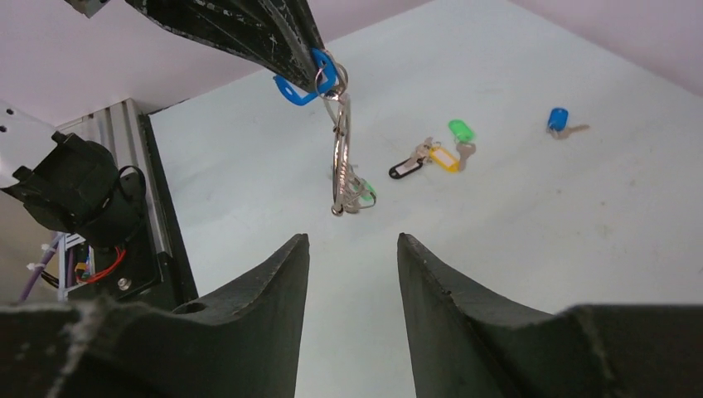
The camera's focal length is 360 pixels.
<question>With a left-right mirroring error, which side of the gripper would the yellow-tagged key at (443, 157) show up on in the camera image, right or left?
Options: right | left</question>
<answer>left</answer>
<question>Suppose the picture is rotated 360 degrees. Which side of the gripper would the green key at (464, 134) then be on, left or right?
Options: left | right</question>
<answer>right</answer>
